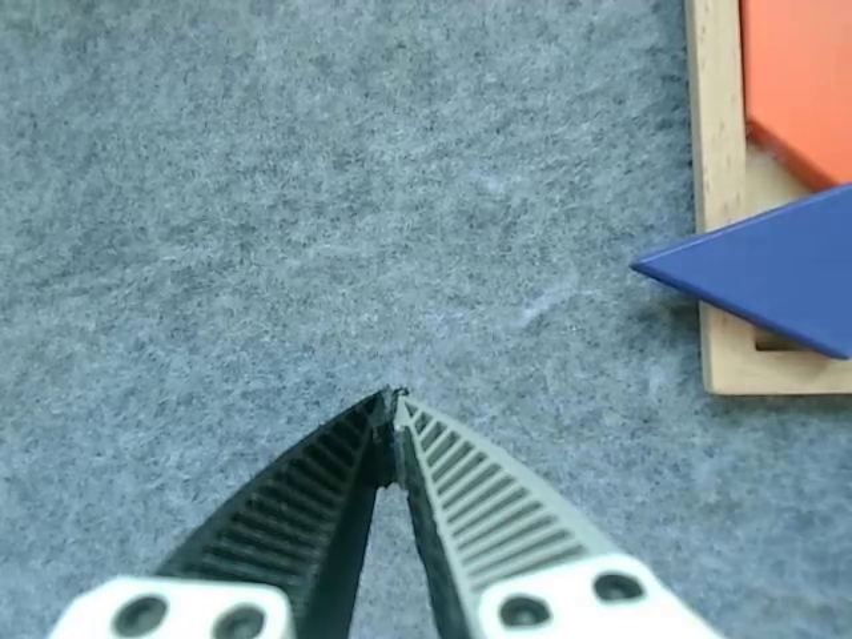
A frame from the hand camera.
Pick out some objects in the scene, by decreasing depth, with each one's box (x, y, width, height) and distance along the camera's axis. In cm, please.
1. wooden tray: [686, 0, 166, 394]; 13.6 cm
2. orange block: [740, 0, 112, 189]; 13.3 cm
3. blue triangular block: [631, 185, 221, 173]; 12.5 cm

